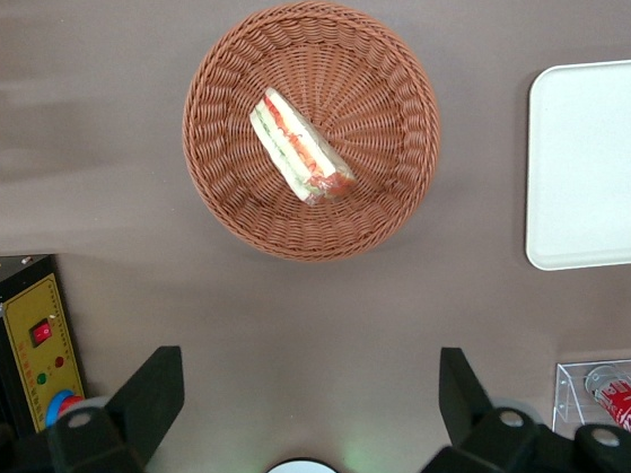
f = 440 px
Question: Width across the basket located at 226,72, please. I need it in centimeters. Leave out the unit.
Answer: 29.0

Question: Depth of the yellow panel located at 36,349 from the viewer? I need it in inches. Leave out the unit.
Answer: 21.2

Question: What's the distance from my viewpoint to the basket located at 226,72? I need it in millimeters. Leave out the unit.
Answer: 501

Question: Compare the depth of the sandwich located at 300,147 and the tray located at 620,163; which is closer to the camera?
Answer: sandwich

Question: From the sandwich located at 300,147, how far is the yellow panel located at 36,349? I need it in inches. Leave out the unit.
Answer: 16.5

